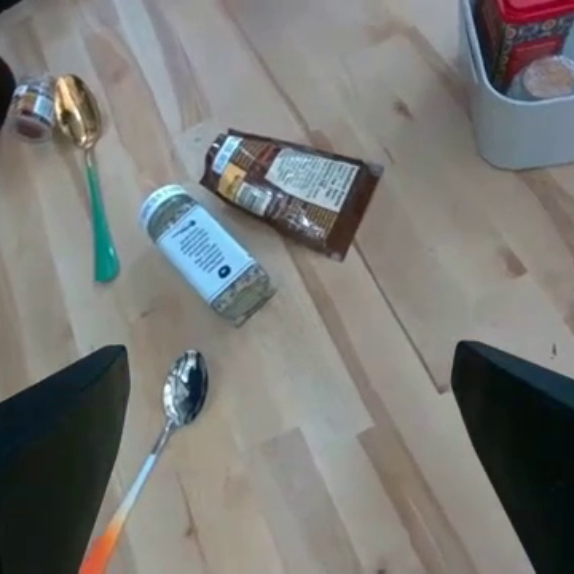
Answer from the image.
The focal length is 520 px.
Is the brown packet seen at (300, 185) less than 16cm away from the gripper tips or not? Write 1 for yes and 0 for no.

0

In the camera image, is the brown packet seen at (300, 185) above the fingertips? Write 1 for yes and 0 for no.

1

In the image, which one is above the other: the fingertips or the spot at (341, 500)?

The fingertips

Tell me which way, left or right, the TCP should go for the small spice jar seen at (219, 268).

Left

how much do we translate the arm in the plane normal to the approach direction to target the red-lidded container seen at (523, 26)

15cm to the right, 9cm up

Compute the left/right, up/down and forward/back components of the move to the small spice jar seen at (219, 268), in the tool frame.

3cm to the left, 6cm down, 23cm forward

